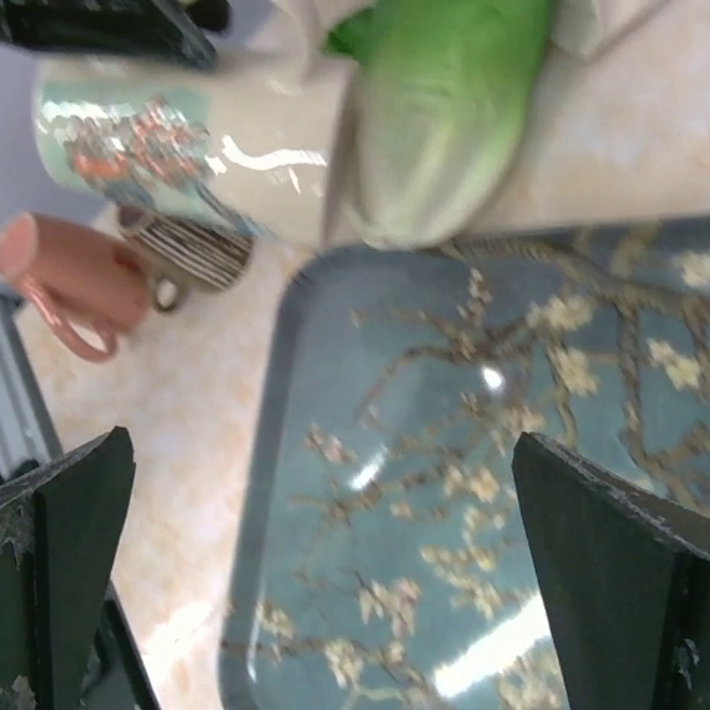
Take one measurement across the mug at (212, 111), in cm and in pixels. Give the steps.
True size ≈ 14.1 cm
Edge pixels: (36, 90), (346, 127)
Size in pixels = √((346 − 36)² + (127 − 90)²) = 312 px
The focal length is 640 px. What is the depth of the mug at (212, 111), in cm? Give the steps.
Distance = focal length × true size ÷ size in pixels = 640 × 14.1 ÷ 312 = 28.9 cm
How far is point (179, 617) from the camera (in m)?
0.433
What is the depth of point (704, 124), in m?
0.338
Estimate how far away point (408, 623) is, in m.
0.346
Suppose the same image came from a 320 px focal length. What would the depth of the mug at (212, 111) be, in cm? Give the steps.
Distance = focal length × true size ÷ size in pixels = 320 × 14.1 ÷ 312 = 14.5 cm
